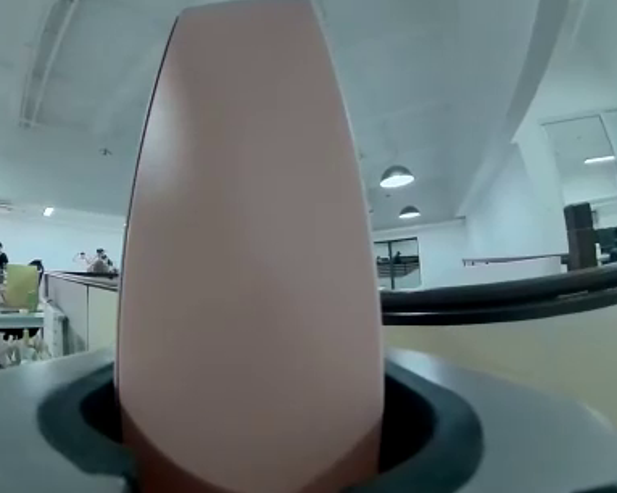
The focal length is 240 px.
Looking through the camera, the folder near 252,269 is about eight centimetres away.
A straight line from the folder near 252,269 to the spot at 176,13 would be two hundred ninety-eight centimetres long.
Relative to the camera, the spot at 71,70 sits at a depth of one hundred sixty-one centimetres.
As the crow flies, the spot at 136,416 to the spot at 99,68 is three hundred seventy-one centimetres.
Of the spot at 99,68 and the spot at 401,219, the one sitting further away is the spot at 401,219.
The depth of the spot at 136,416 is six centimetres.
